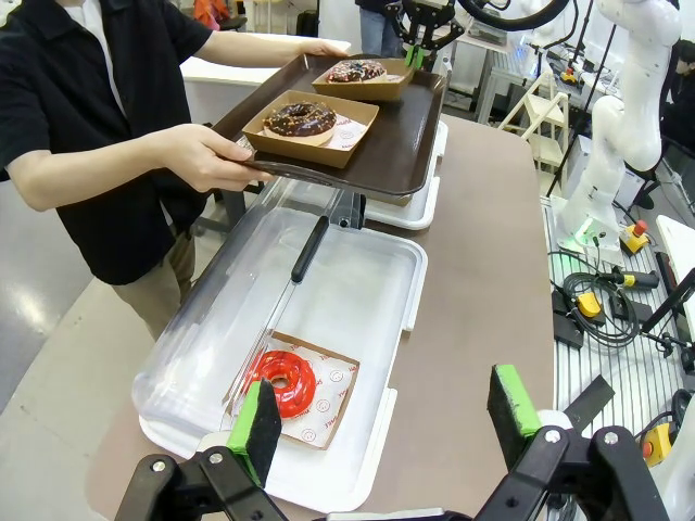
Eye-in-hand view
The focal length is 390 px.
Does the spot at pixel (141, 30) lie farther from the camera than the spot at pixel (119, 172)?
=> Yes.
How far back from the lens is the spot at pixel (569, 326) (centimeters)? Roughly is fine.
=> Around 77 centimeters.
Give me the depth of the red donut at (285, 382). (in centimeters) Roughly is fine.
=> Around 48 centimeters.
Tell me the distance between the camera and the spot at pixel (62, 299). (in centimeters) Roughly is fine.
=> Around 157 centimeters.
